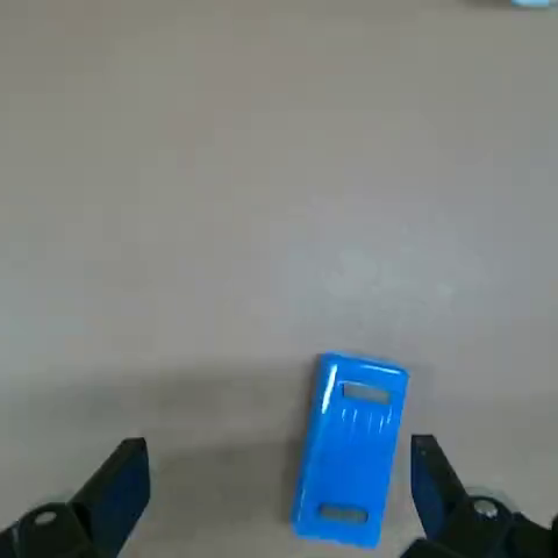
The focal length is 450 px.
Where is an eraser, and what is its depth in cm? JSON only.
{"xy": [349, 450], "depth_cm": 27.0}
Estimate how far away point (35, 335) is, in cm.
30.0
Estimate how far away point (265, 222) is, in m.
0.313
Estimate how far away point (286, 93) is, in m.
0.324
